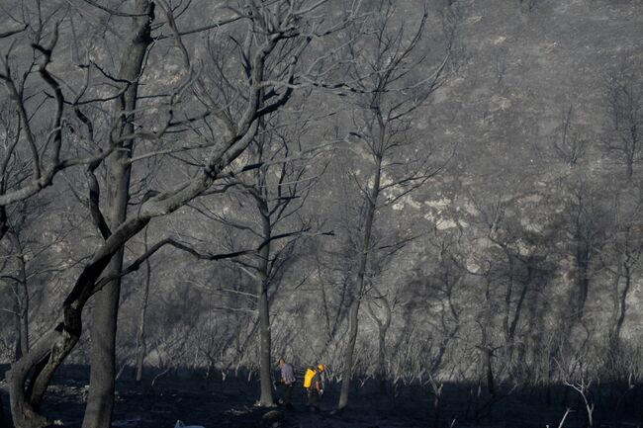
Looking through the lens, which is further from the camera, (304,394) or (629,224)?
(629,224)

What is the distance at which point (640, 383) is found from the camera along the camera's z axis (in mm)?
21312

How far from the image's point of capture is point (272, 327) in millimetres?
28750

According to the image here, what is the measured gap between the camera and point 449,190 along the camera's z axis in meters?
33.0

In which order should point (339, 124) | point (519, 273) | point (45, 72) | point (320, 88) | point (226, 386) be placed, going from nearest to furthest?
point (45, 72) < point (320, 88) < point (226, 386) < point (519, 273) < point (339, 124)

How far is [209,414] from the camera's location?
50.2 ft

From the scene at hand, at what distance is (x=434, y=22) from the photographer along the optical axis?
48406 millimetres

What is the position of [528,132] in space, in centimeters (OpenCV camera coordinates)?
(1148, -449, 3569)

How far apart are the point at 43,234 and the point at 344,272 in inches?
621

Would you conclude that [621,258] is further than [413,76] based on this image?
No

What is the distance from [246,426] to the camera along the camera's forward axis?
45.4ft

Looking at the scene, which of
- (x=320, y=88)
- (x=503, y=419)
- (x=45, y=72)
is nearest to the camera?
(x=45, y=72)

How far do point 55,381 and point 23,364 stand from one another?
1433cm

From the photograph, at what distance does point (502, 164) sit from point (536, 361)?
41.9ft

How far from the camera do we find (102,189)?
34656 mm

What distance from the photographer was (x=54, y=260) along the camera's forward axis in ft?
104

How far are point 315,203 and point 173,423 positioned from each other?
2137 centimetres

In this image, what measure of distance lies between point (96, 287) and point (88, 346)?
24.5 meters

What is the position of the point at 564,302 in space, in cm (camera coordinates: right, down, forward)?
(1020, 374, 2705)

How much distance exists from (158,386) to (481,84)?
28.2 metres

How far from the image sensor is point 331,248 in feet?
103

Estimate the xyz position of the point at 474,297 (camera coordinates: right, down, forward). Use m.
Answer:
(6.63, 3.60, 27.94)

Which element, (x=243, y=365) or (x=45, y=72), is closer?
(x=45, y=72)
